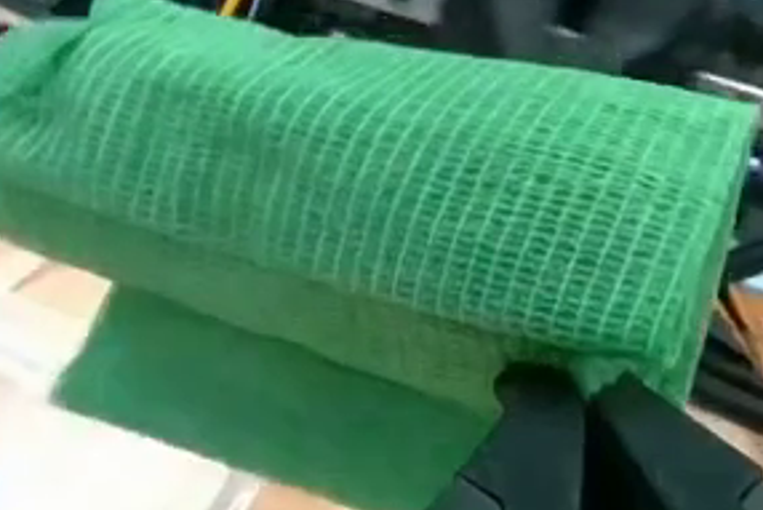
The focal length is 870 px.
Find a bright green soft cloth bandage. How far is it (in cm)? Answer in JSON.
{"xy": [380, 217], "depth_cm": 11.1}
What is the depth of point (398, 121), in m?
0.114
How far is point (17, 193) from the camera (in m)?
0.128
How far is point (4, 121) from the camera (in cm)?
12.9
